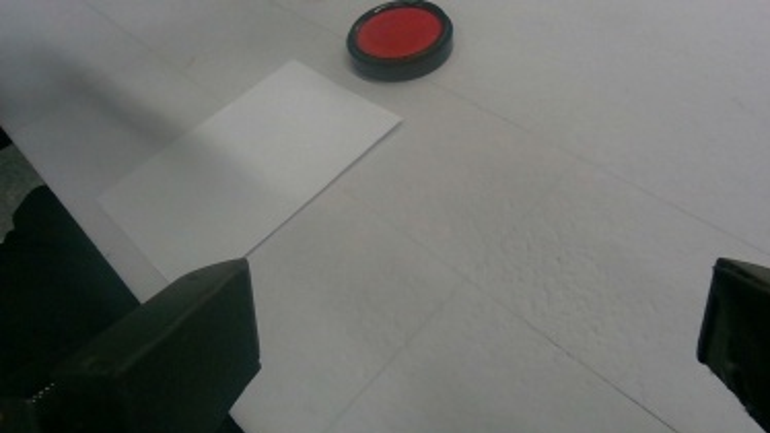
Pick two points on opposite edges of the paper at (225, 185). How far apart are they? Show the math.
Actual size ≈ 14.6 cm
Endpoints: (142, 248), (349, 92)
Apparent size = √((349 − 142)² + (248 − 92)²) = 259 px
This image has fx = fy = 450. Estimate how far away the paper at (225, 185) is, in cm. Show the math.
Depth = focal length × actual size ÷ apparent size = 450 × 14.6 ÷ 259 = 25.4 cm
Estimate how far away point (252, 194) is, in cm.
24.2
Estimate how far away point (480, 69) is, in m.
0.279
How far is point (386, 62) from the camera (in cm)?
27.2
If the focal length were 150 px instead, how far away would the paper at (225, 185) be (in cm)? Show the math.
Depth = focal length × actual size ÷ apparent size = 150 × 14.6 ÷ 259 = 8.5 cm
